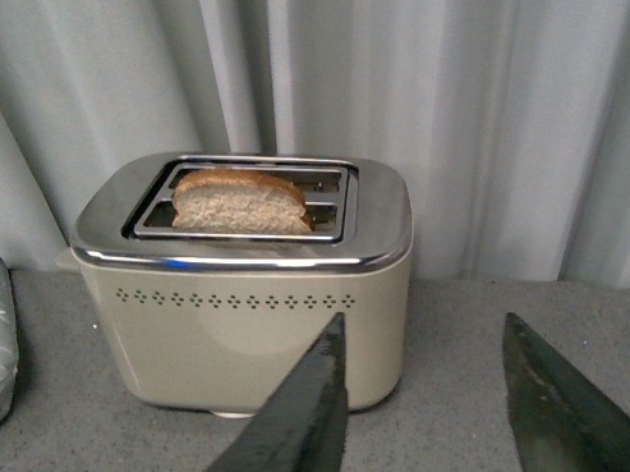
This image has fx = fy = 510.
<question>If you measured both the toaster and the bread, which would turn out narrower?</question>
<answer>The bread.</answer>
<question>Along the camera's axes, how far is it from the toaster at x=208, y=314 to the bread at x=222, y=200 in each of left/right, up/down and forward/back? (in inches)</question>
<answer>Right by 0.5 inches, up by 3.2 inches and back by 0.5 inches.</answer>
